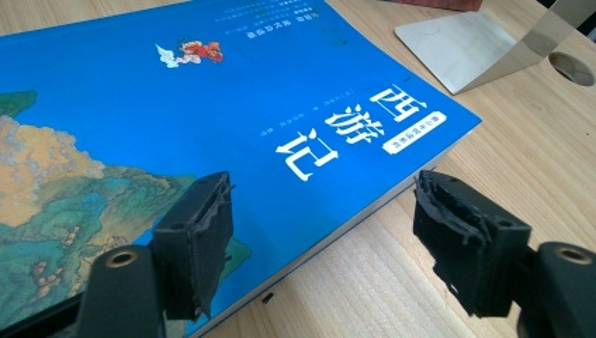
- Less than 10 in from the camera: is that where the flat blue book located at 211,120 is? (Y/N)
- Y
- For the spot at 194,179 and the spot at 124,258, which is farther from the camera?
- The spot at 194,179
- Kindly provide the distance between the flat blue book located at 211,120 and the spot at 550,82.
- About 12.6 in
